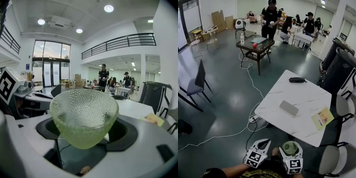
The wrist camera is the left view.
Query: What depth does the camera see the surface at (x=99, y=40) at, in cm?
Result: Roughly 345.9 centimeters from the viewpoint.
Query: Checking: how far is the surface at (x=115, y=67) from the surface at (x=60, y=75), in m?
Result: Best guess: 6.173 meters.
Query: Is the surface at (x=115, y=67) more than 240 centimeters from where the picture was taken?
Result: Yes
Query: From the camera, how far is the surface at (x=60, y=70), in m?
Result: The surface at (x=60, y=70) sits about 4.642 meters away.
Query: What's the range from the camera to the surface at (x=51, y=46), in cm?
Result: Looks like 342.1 centimeters.
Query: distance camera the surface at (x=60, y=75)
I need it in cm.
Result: I'd estimate 470.9 centimeters.
